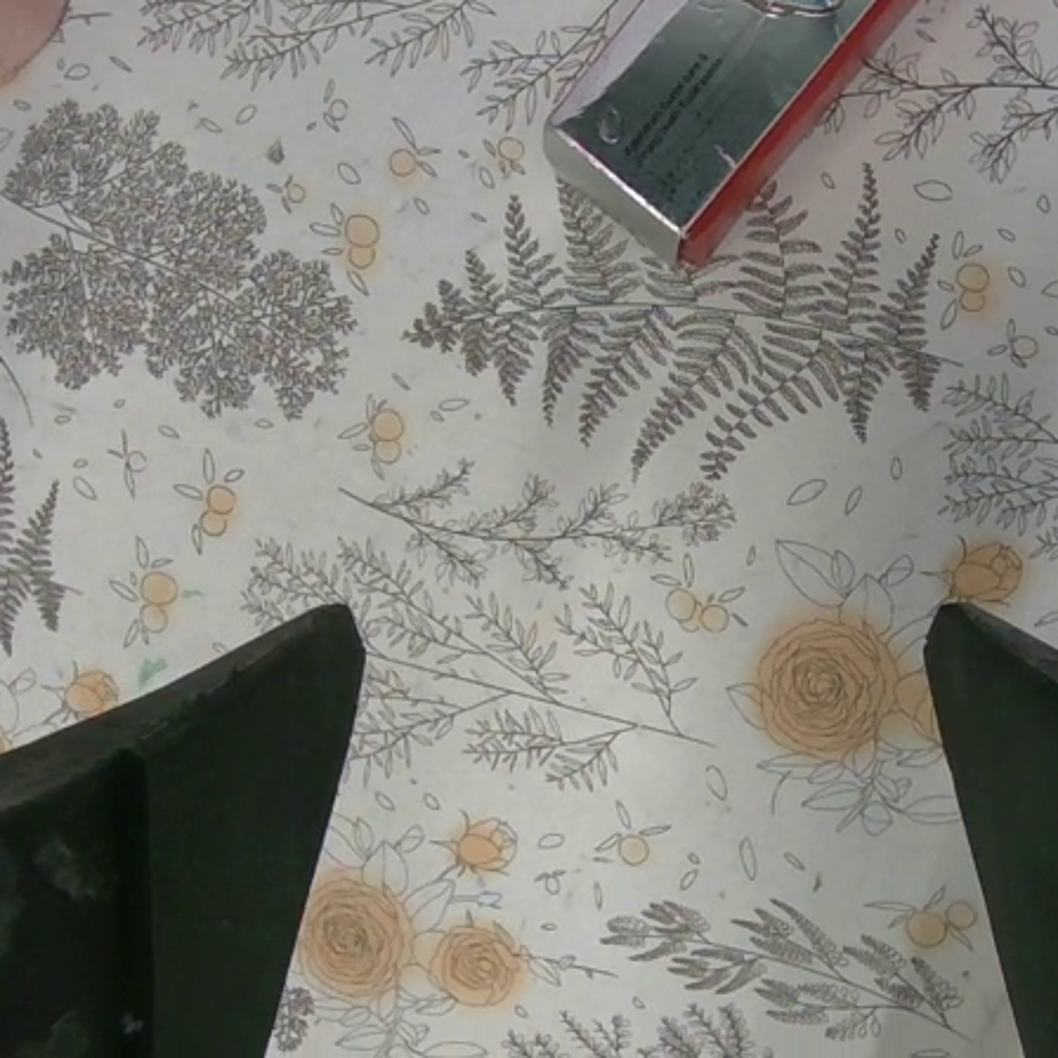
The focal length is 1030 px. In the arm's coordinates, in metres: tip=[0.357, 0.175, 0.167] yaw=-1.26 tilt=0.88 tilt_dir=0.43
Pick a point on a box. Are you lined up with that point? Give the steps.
Box: at (752, 31)
Spot straight below the gripper: (729, 564)
Offset right in the image ≈ 0.011 m
Offset up in the image ≈ 0.134 m
Image right, in the arm's axes = (cos(yaw), sin(yaw)) = (cos(-1.26), sin(-1.26)) = (0.306, -0.952)
Image up, in the arm's axes = (-sin(yaw), cos(yaw)) = (0.952, 0.306)
Move = offset right × image right + offset up × image up = 0.011 × (0.306, -0.952) + 0.134 × (0.952, 0.306) = (0.131, 0.031) m
Target = tip + move = (0.357, 0.175) + (0.131, 0.031) = (0.488, 0.206) m
Distance to move = √(0.131² + 0.031²) = 0.135 m
Lined up (within 0.02 m)? 0.135 ≥ 0.02, so no
